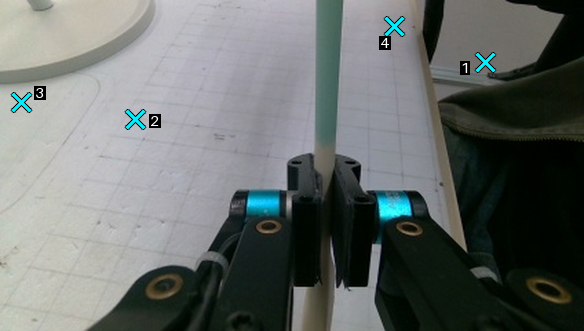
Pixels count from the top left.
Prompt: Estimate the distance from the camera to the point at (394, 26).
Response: 31.9 centimetres

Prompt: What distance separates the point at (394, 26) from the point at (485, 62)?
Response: 115.4 centimetres

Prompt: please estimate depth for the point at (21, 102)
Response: 24.0 centimetres

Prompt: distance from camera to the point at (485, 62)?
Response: 121.2 centimetres

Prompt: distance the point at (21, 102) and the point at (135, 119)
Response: 9.8 centimetres

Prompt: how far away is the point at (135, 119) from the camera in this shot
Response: 23.3 centimetres

